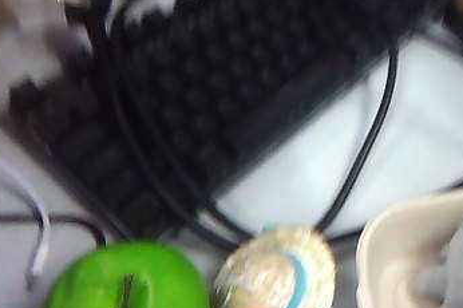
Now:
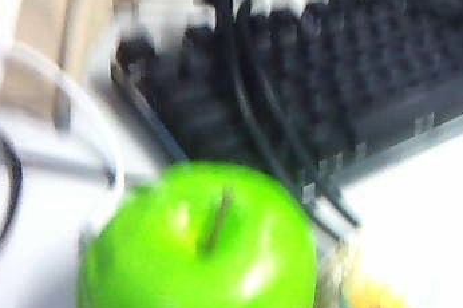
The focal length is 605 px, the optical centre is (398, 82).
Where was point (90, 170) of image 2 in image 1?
[20, 217]
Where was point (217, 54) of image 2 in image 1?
[101, 89]
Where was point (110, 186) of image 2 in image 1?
[41, 228]
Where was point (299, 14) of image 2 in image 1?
[170, 12]
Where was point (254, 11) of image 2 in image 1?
[126, 24]
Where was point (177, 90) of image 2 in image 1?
[72, 133]
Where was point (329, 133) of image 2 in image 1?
[212, 151]
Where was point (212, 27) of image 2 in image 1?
[89, 50]
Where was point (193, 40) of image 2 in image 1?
[75, 71]
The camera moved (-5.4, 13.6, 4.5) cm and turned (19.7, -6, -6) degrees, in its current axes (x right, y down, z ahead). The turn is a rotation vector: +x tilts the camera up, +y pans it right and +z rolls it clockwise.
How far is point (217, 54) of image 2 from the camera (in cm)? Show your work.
In image 1: (101, 89)
Lens distortion: small
With the camera's turn undone = (101, 89) rotated by (-19.7, 6, 6) degrees = (152, 272)
Disparity in y = 272 − 54 = 218 px
Pixels from centre = 272 − 82 = 190 px
Depth = (focal length × move down − pixels from centre × move ahead) ÷ disparity = (605 × 13.6 − 190 × 4.5) ÷ 218 = (8228 − 855) ÷ 218 = 7373 ÷ 218 = 33.8 cm
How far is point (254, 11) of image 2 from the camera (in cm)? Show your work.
In image 1: (126, 24)
Lens distortion: small
With the camera's turn undone = (126, 24) rotated by (-19.7, 6, 6) degrees = (192, 208)
Disparity in y = 208 − 11 = 197 px
Pixels from centre = 208 − 82 = 126 px
Depth = (focal length × move down − pixels from centre × move ahead) ÷ disparity = (605 × 13.6 − 126 × 4.5) ÷ 197 = (8228 − 567) ÷ 197 = 7661 ÷ 197 = 38.9 cm
